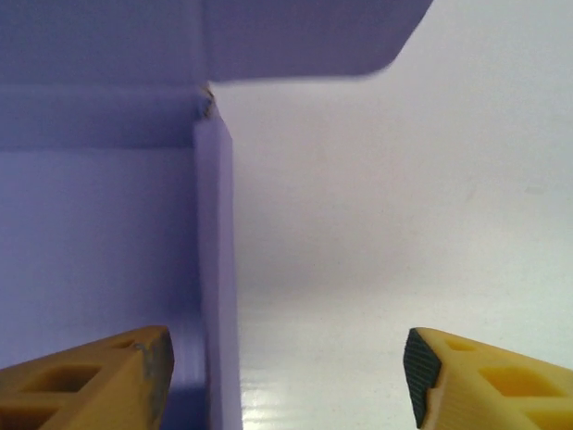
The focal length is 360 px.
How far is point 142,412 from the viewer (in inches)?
3.12

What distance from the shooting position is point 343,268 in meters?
0.137

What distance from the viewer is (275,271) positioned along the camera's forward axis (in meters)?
0.131

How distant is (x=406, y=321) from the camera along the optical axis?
0.143m

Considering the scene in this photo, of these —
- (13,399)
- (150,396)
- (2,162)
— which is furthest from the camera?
(2,162)

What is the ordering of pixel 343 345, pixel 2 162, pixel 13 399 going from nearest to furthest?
pixel 13 399
pixel 2 162
pixel 343 345

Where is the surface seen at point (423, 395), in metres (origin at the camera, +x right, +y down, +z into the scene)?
(0.032, 0.043, 0.085)

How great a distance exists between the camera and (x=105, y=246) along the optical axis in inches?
4.69

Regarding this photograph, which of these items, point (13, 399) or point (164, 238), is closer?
point (13, 399)

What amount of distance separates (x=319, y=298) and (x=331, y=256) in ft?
0.054

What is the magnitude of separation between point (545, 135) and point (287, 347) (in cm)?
14.0

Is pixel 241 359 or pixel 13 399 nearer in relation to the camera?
pixel 13 399

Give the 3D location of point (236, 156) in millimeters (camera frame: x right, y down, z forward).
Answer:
(-18, -21, 127)

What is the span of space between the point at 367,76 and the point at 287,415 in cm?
13.1

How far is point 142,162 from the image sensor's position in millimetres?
118

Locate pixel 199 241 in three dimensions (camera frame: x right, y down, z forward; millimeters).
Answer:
(-29, 9, 119)

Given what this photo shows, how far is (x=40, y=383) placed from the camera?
69 millimetres

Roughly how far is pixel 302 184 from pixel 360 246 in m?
0.032

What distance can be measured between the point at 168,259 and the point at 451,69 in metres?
0.130

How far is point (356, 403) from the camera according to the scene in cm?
14.0

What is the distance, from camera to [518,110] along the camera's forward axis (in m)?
0.150

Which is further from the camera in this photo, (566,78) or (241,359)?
(566,78)
